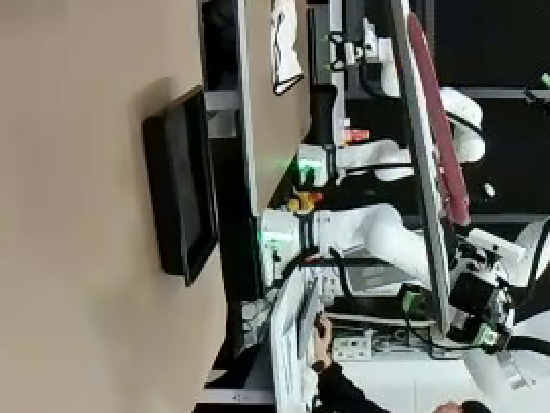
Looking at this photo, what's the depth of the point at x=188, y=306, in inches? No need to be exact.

About 33in.

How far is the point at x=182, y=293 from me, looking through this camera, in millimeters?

Roughly 823mm.

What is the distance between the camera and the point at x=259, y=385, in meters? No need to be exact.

That's 2.12m.

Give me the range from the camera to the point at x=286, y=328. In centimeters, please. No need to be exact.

The camera is 210cm from the point at x=286, y=328.

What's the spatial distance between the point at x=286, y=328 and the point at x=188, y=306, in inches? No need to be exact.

Looks like 51in.

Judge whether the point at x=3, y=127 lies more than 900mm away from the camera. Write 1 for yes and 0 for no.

0

